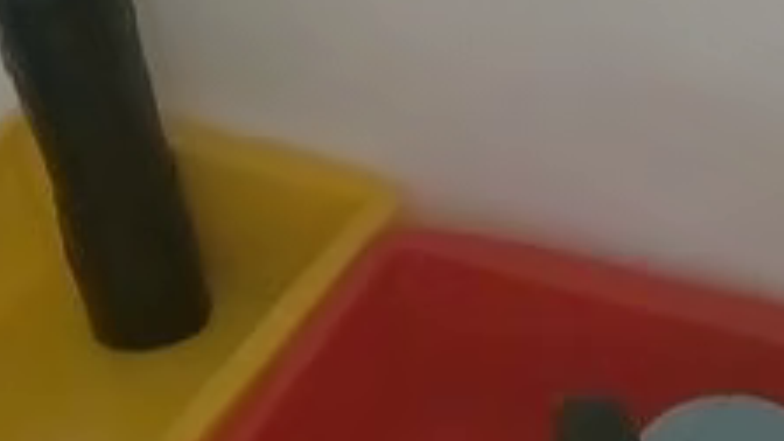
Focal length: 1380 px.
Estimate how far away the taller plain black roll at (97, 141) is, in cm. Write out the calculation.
Physical size ≈ 4.0 cm
Endpoints: (45, 156), (159, 124)
Size in the image = √((159 − 45)² + (156 − 124)²) = 118 px
Distance from the camera = focal length × physical size / size in the image = 1380 × 4.0 / 118 = 46.8 cm
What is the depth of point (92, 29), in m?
0.44
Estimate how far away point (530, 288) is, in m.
0.42
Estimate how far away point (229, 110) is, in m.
0.51
